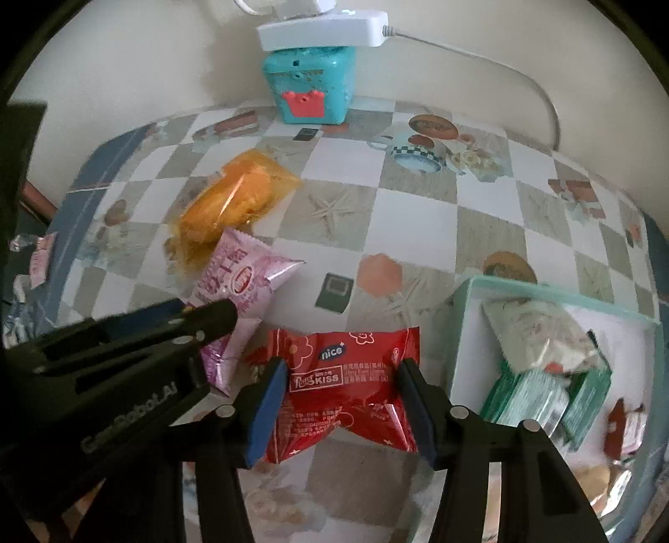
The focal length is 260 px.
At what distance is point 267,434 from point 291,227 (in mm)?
150

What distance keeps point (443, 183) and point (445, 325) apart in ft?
0.397

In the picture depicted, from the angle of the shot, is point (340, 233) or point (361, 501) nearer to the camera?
point (361, 501)

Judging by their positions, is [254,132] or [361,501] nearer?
[361,501]

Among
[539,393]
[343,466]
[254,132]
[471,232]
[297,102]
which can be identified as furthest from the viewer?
[254,132]

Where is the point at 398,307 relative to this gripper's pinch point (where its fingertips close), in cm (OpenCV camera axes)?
(3.7, -2.8, 3.4)

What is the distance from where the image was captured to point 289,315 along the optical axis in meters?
0.167

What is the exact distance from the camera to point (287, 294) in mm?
171

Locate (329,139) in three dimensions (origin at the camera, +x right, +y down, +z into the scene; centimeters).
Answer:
(-0.9, -15.2, 21.8)

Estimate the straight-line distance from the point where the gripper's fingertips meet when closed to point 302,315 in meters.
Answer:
0.050

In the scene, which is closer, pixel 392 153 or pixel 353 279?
pixel 353 279

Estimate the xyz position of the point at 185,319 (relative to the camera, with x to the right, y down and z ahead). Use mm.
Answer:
(-63, 10, 92)

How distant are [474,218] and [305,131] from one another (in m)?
0.186

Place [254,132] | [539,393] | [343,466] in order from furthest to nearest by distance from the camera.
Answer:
1. [254,132]
2. [343,466]
3. [539,393]

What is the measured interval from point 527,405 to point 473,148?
0.236m

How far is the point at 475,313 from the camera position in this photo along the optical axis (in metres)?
0.153

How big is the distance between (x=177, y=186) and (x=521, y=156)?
37.7cm

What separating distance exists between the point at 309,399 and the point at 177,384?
62 mm

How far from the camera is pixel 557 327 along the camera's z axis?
112 millimetres

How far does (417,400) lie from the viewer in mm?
84

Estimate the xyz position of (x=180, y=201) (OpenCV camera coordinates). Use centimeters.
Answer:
(-15.9, -9.4, 21.0)

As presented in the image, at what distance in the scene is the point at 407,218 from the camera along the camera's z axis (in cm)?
18.3

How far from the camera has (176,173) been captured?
0.743 feet

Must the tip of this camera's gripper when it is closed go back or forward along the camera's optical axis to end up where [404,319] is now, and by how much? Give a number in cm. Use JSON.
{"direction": "forward", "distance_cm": 3.1}

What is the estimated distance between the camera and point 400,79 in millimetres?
208

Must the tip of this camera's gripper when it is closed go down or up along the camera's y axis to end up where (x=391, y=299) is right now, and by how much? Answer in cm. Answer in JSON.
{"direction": "up", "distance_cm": 3.3}

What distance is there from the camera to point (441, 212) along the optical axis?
0.601ft
